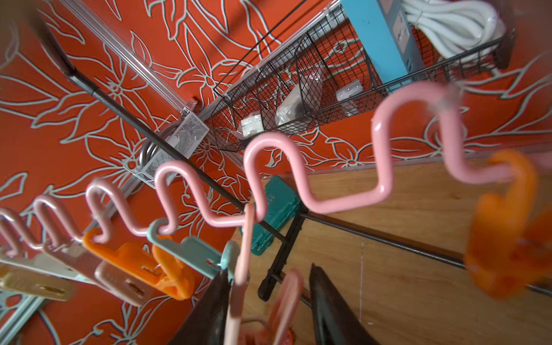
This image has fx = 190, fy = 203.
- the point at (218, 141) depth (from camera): 88 centimeters
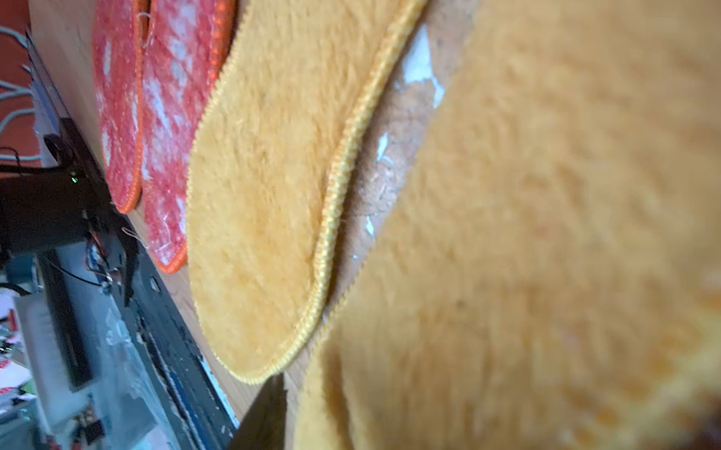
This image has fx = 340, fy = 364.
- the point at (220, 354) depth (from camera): 16 centimeters
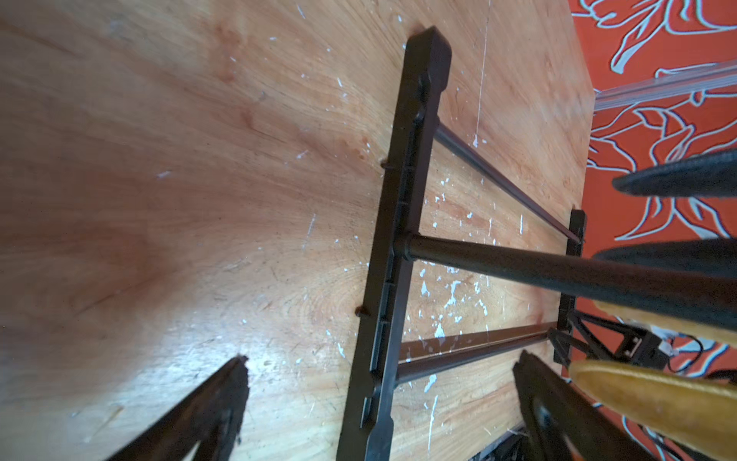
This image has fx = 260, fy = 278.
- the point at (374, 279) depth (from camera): 19 centimeters
